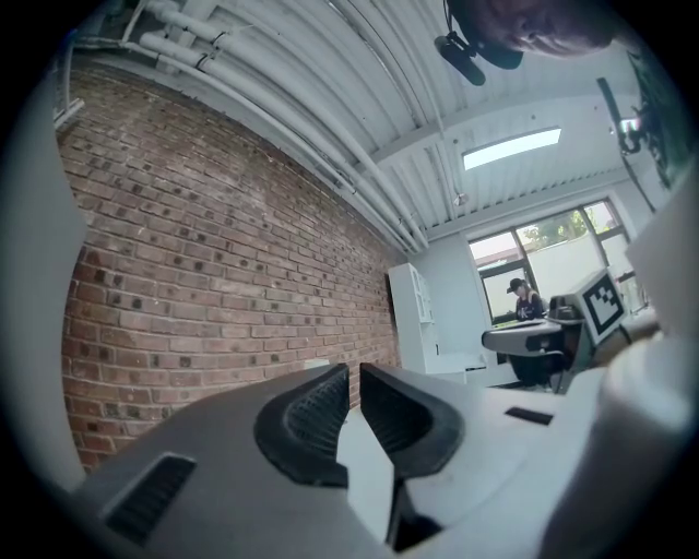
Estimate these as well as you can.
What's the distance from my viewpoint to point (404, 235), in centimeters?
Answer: around 221.6 cm
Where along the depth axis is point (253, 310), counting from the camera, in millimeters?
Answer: around 641 mm
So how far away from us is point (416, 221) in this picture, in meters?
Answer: around 2.560 m
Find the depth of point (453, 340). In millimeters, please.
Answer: around 2157 mm
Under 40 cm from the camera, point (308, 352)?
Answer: no
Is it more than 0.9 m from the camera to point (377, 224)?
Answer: yes
